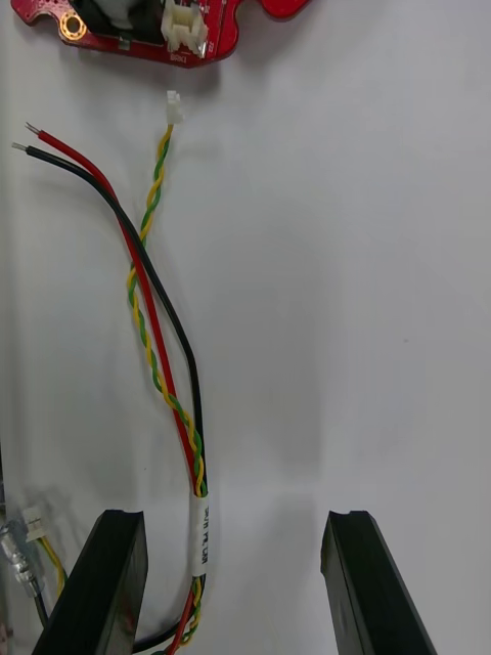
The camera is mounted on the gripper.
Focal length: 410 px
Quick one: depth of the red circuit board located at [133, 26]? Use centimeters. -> ~8.4 centimeters.
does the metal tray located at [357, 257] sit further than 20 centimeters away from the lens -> No.
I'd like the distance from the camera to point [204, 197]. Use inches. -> ~4.1 inches.
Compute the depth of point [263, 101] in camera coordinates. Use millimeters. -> ~101 millimeters.
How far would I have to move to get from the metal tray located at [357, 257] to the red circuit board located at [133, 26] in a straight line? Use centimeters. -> ~7.5 centimeters.
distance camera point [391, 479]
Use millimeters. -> ~123 millimeters.
